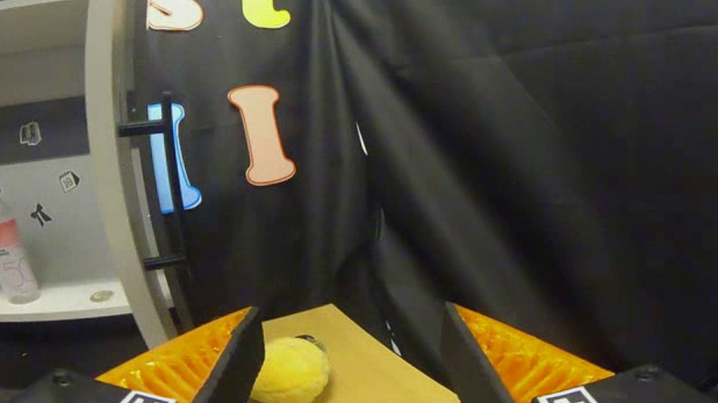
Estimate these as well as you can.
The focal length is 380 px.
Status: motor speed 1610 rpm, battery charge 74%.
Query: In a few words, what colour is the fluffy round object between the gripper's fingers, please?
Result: Bright yellow
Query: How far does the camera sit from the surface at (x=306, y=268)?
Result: 109.9 centimeters
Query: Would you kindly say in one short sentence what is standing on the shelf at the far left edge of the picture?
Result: It is a bottle with a pinkish label.
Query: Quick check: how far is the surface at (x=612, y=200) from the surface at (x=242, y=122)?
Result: 93.4 centimeters
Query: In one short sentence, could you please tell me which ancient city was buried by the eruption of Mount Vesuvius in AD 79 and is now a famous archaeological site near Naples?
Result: The city was Pompeii.
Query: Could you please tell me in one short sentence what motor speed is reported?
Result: The reported motor speed is 1610 rpm.
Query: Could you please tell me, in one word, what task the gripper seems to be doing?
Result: Grasping
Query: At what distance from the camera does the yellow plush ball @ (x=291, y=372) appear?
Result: 56.9 centimeters
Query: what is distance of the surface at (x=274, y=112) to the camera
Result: 103.2 centimeters
